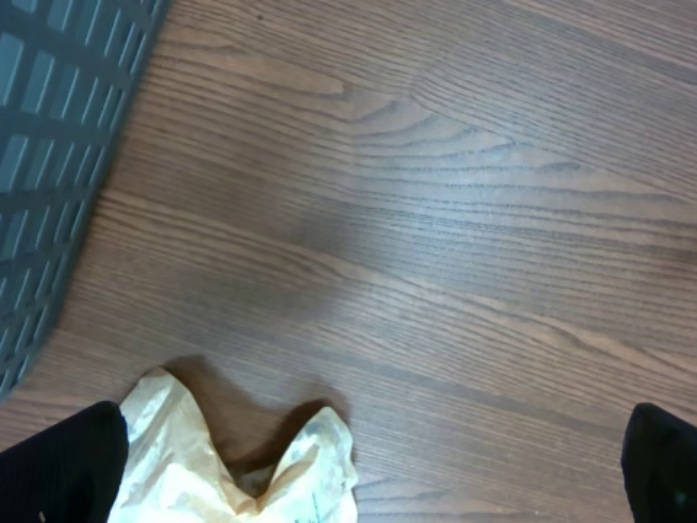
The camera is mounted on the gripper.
In the actual world, point (122, 324) is how far from point (339, 368), in meters? Answer in JSON.
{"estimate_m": 0.167}
Measure point (246, 366) to point (693, 417), straight line. Answer in meters. Answer in JSON.
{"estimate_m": 0.371}
What is the distance between the camera and point (339, 368), in meters? Answer in JSON.
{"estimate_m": 0.369}
How much distance lies between point (60, 153) and point (263, 156), point to point, in meters? Answer in JSON.
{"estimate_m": 0.132}
Looking at this photo, what's the depth of point (119, 39), in meters? Answer in JSON.
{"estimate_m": 0.260}
